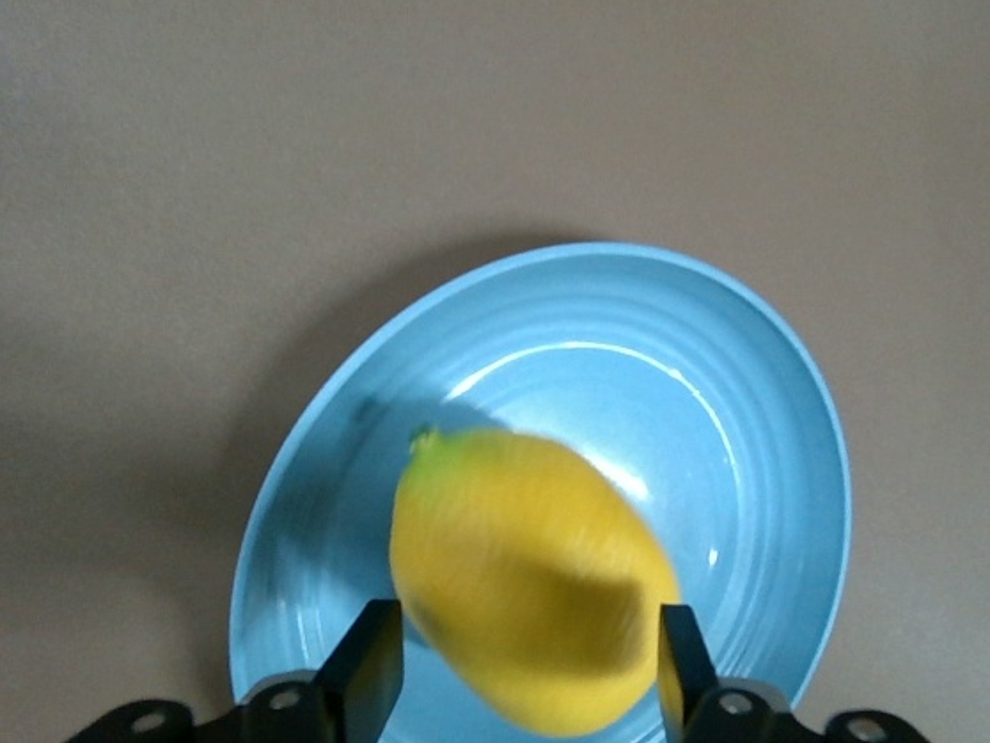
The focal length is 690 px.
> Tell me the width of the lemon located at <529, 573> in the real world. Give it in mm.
The span of the lemon located at <529, 573> from edge to edge is 55 millimeters.
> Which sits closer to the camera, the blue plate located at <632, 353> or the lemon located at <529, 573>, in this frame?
The nearer to the camera, of the blue plate located at <632, 353> and the lemon located at <529, 573>, is the lemon.
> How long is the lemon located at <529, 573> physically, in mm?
From one end to the other, the lemon located at <529, 573> is roughly 79 millimeters.
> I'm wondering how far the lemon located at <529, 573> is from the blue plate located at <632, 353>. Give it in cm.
The actual distance between the blue plate located at <632, 353> and the lemon located at <529, 573> is close to 8.7 centimeters.
